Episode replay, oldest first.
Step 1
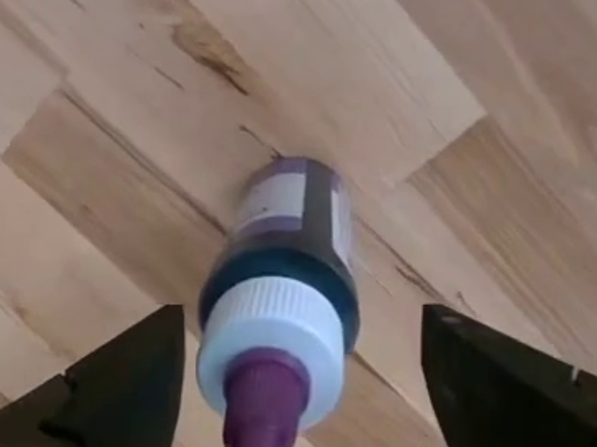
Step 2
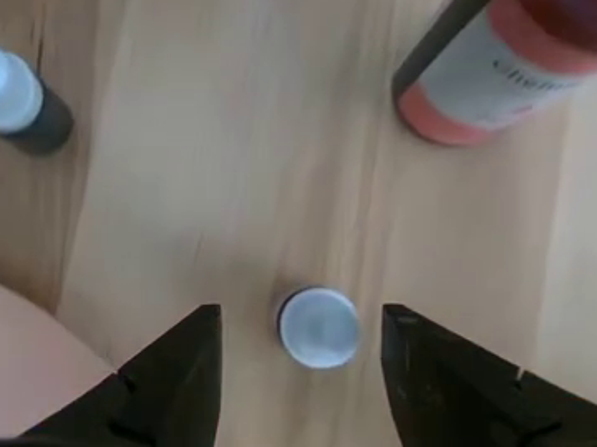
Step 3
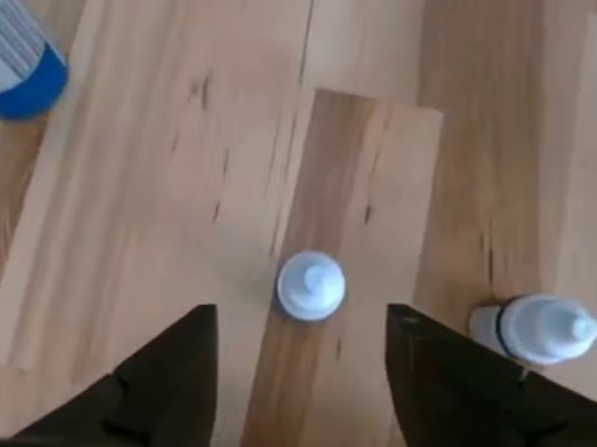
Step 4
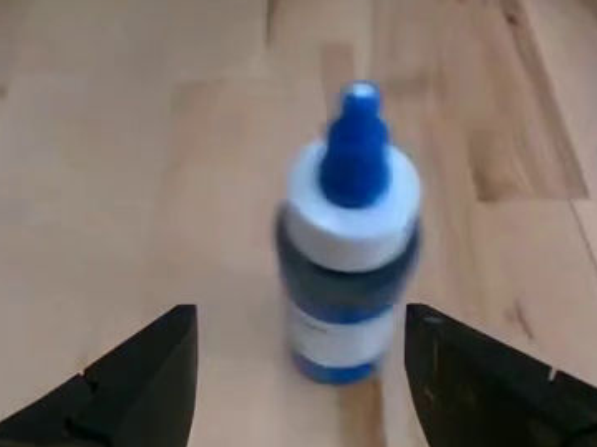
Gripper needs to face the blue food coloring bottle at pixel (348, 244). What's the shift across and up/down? Lining the jaws up with the blue food coloring bottle at pixel (348, 244) requires a translation of 0.3 inches right and 0.6 inches up.
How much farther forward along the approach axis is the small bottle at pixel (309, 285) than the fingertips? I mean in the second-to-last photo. The gripper's remaining advance to be level with the small bottle at pixel (309, 285) is 0.7 inches.
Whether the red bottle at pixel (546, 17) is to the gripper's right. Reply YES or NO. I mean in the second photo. YES
